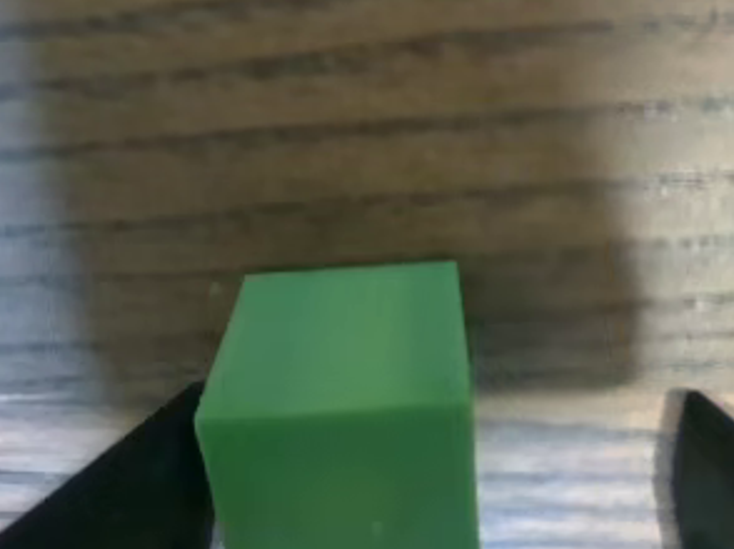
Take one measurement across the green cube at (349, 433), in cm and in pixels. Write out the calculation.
Actual size ≈ 2.5 cm
Endpoints: (200, 445), (471, 425)
Apparent size = √((471 - 200)² + (445 - 425)²) = 272 px
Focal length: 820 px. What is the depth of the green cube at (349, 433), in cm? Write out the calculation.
Distance = focal length · actual size / apparent size = 820 · 2.5 / 272 = 7.5 cm
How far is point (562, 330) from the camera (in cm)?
10.7
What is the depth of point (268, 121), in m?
0.095
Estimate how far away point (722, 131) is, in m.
0.098
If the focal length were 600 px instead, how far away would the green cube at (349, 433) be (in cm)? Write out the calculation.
Distance = focal length · actual size / apparent size = 600 · 2.5 / 272 = 5.5 cm
